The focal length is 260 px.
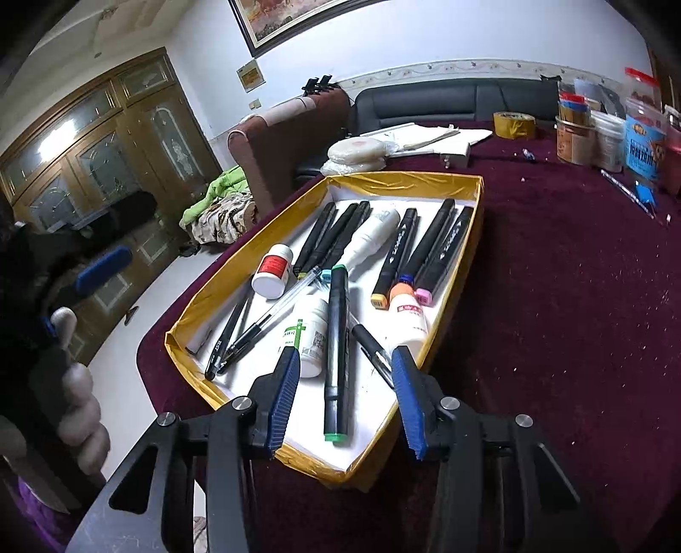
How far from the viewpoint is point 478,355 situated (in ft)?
0.51

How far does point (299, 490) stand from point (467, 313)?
17.0 centimetres

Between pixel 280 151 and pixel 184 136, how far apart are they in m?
2.03

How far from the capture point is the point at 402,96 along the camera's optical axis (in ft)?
3.97

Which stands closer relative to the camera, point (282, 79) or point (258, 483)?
point (258, 483)

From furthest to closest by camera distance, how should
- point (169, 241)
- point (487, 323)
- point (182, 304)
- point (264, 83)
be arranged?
point (169, 241) > point (264, 83) > point (182, 304) > point (487, 323)

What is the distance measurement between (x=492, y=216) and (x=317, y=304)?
8.48 inches

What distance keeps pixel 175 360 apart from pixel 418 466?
19.5 centimetres

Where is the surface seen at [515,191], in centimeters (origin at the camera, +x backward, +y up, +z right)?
(-27.5, 12.8, 23.0)

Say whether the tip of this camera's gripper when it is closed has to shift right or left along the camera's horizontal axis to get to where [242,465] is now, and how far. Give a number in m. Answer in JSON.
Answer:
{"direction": "left", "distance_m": 0.027}

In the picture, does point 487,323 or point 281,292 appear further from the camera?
point 281,292

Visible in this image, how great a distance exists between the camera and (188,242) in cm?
248.8

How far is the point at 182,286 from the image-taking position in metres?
1.94

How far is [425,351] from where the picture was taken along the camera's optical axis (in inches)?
5.14

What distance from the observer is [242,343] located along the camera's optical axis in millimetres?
217

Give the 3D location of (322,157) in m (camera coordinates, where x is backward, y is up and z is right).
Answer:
(-1.353, 0.737, -0.112)

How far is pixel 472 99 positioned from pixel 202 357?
5.111 ft

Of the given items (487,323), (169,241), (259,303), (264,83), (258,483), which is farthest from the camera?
(169,241)

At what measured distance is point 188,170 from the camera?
2405 millimetres

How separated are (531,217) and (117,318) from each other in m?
3.17

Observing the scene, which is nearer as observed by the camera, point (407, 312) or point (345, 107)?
point (407, 312)

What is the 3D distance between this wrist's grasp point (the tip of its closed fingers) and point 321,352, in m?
0.05

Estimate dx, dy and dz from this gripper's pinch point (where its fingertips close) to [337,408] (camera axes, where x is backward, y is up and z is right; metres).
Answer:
(-0.018, -0.037, -0.004)

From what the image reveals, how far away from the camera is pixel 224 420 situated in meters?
0.07

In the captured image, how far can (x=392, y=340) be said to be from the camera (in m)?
0.16

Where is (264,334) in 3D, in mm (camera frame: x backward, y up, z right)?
(-228, -42, -70)

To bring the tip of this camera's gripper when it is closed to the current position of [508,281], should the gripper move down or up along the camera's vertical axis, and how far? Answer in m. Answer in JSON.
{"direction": "up", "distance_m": 0.041}
